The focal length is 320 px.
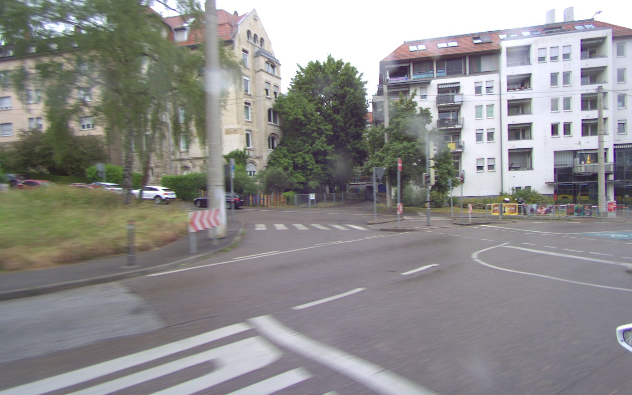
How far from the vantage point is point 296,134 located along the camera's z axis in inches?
1680

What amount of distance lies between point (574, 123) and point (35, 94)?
47746mm

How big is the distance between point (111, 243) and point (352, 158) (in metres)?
42.0

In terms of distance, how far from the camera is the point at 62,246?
703 centimetres

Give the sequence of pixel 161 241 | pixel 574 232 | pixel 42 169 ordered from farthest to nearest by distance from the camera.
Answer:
pixel 42 169 > pixel 574 232 > pixel 161 241

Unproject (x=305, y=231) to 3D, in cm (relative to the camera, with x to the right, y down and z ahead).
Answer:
(-47, 116, 1237)

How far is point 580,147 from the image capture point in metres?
36.9

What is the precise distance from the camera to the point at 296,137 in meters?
42.7

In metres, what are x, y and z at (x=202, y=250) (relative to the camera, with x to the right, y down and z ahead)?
(-2.87, 1.20, 8.02)

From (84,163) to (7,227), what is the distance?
34794mm

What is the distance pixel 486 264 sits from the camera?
6.81 m

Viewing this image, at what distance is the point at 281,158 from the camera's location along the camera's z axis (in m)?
39.9

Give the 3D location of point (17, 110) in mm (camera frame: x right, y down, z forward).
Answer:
(-40115, -11387, 43165)

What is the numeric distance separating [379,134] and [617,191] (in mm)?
36144

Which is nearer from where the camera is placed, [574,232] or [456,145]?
[574,232]

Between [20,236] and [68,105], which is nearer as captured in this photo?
[20,236]

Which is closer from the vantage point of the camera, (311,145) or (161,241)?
(161,241)

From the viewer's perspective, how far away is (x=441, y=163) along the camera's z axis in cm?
2986

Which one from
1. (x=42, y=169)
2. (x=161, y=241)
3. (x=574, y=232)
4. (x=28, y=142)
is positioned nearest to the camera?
(x=161, y=241)

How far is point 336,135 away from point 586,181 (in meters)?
30.3

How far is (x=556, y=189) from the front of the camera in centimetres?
4428

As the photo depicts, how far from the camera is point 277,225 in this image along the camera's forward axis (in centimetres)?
1457

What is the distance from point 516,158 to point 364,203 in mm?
19296
